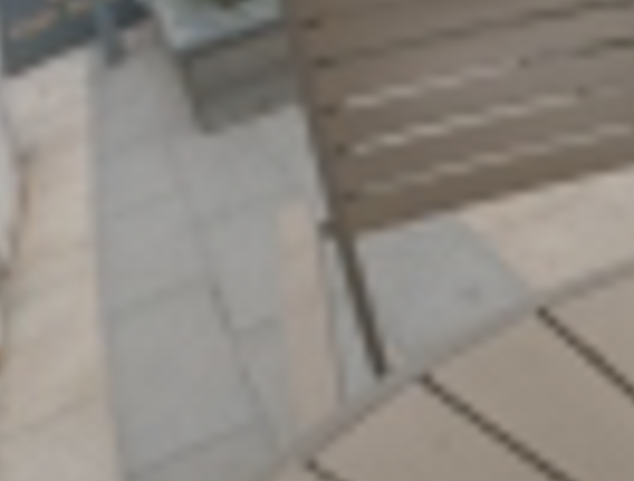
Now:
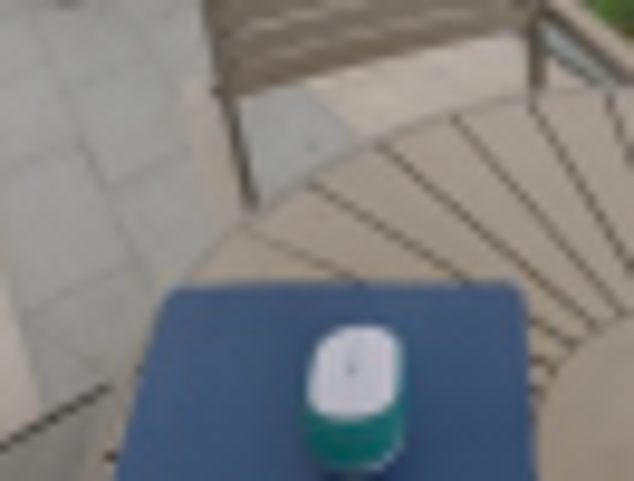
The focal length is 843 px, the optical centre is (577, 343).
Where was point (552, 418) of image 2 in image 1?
out of view
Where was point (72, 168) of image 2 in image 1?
[198, 310]
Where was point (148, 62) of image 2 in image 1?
[289, 197]
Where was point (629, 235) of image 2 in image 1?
out of view
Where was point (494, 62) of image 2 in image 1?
out of view
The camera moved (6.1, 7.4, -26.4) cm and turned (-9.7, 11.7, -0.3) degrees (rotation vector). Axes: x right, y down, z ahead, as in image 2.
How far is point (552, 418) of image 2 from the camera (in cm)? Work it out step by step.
Match in image 1: out of view, so can't triangulate
Depth by eye ≈ 50.5 cm
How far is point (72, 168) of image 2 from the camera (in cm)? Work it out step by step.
Match in image 1: (198, 310)
Lens distortion: too large to triangulate
Depth by eye ≈ 179.1 cm
